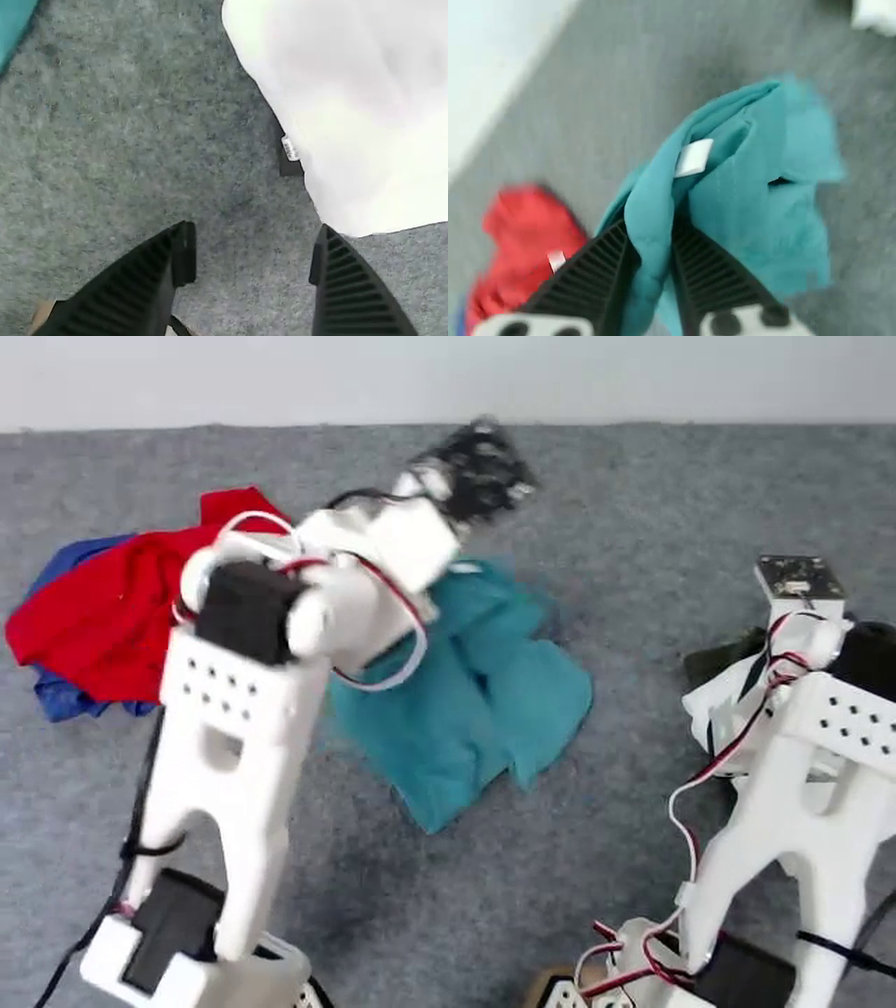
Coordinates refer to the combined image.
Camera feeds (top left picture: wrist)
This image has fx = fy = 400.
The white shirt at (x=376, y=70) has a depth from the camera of 7 in.
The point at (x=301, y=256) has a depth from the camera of 10 in.
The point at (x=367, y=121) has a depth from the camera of 7 in.
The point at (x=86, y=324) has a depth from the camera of 3 in.
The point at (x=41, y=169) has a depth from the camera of 9 in.
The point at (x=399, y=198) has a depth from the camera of 8 in.
